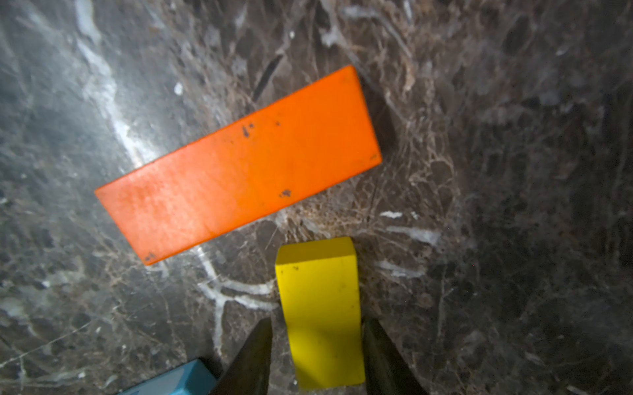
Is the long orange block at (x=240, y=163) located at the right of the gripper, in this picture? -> No
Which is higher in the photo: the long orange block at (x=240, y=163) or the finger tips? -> The long orange block at (x=240, y=163)
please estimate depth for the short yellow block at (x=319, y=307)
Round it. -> 8cm
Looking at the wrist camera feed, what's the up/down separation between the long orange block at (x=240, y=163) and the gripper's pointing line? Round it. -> Up: 7cm
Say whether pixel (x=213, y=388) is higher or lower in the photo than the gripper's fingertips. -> Lower
